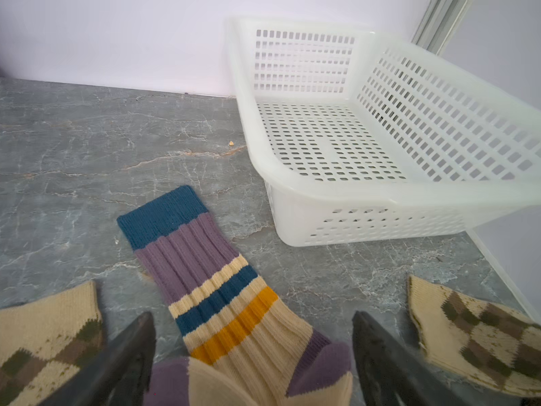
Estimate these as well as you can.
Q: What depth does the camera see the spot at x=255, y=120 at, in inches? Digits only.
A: 5.9
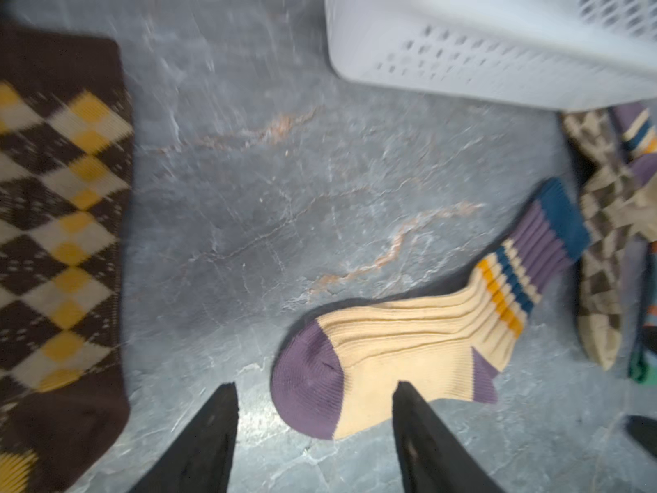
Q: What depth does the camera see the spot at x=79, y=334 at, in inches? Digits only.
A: 5.0
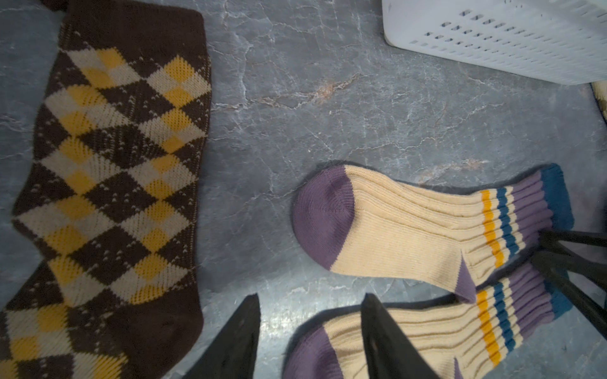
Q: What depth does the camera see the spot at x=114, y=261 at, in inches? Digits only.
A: 4.5
